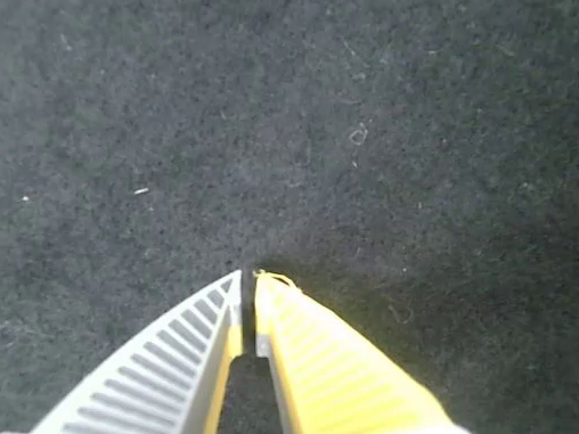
Measured in 3D, the distance from the point at <284, 278> to the point at <413, 264> is 0.03 m.
Measured in 3D, the distance from the point at <162, 166> to the point at <408, 161> is 0.06 m.
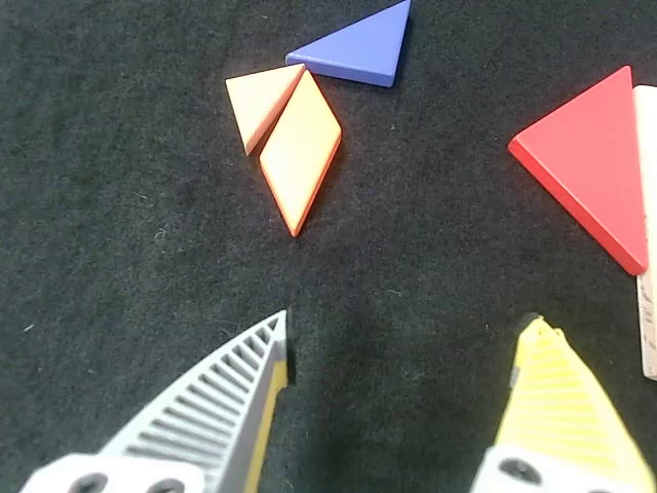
Measured in 3D, the distance from the point at <472, 58> to the point at <608, 78> is 0.06 m.
Measured in 3D, the distance from the point at <235, 399> to the point at <63, 389> is 0.09 m.
